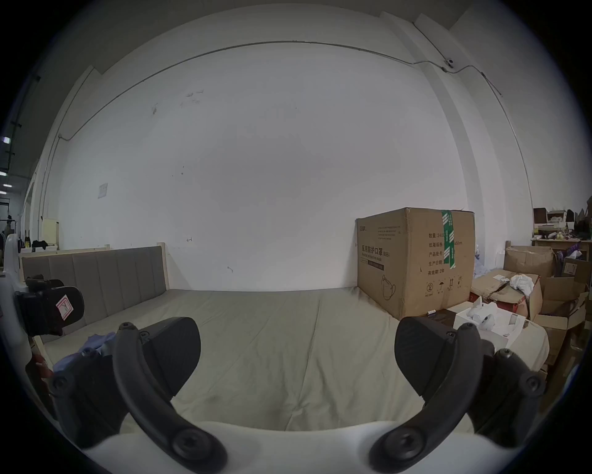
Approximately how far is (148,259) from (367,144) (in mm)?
1886

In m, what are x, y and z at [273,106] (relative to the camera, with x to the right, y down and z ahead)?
(-0.183, -1.093, 1.194)

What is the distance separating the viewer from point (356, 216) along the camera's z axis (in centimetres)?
123.1

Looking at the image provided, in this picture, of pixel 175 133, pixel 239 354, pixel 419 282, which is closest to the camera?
pixel 239 354

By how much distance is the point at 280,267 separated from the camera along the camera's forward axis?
3.981 feet

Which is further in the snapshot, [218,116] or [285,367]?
[218,116]

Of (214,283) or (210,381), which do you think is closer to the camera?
(210,381)

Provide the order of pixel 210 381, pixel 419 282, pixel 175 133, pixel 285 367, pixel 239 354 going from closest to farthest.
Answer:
pixel 210 381 → pixel 285 367 → pixel 239 354 → pixel 419 282 → pixel 175 133

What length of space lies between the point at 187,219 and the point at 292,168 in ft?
2.902

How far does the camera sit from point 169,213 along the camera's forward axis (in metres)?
1.171

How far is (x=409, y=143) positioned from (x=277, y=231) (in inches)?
55.90

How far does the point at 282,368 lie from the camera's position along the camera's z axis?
42.0 centimetres

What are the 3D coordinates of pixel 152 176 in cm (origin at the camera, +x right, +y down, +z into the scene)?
(-127.6, -53.8, 115.7)

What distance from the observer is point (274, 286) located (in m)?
1.212

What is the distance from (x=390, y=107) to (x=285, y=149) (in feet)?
3.757

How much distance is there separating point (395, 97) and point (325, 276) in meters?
1.883

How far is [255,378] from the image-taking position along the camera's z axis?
36.9cm

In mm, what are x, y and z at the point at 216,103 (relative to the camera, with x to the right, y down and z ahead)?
(-717, -1217, 1177)

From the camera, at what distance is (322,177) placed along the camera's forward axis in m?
1.216

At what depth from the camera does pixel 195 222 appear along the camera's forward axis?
1.184m

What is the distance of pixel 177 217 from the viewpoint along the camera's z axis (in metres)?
1.176

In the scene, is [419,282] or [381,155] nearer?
[419,282]

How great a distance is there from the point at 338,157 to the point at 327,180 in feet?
0.725
